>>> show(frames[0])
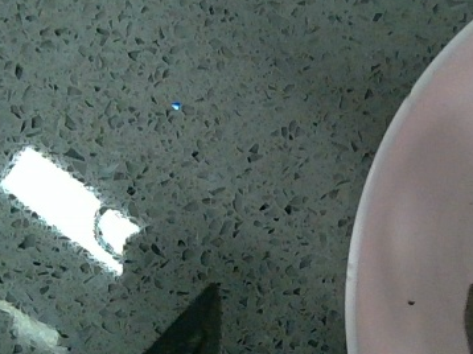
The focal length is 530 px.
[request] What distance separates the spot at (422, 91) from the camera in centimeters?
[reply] 7.8 cm
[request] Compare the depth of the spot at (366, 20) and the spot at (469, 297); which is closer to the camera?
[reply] The spot at (469, 297)
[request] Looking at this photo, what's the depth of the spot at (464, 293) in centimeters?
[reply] 12.5 cm
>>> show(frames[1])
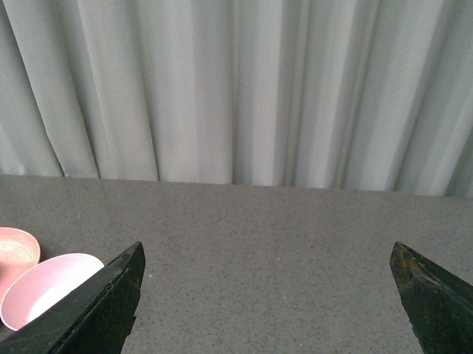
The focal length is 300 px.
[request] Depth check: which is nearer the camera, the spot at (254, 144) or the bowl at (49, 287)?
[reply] The bowl at (49, 287)
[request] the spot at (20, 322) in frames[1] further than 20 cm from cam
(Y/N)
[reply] Y
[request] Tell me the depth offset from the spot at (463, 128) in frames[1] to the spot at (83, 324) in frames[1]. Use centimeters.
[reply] -52.9 cm
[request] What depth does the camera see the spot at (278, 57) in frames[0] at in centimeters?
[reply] 12.5 cm
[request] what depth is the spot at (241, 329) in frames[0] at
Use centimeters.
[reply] 12.6 cm
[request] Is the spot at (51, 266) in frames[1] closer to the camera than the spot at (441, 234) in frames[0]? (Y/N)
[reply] N
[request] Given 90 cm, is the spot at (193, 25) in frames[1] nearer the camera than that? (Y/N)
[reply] Y
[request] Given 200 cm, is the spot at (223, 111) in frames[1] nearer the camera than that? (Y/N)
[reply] Y
